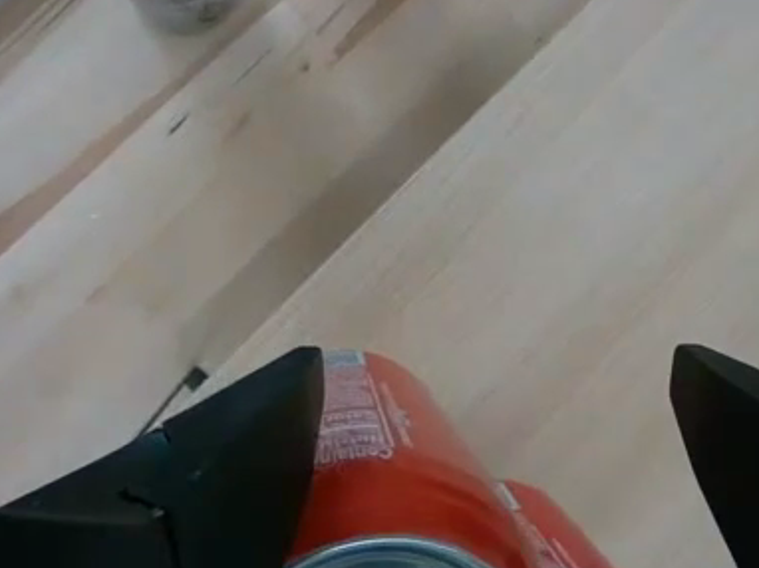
alignment move for the red can at pixel (426,537)?
Answer: 1.3 centimeters to the left and 2.0 centimeters down should do it.
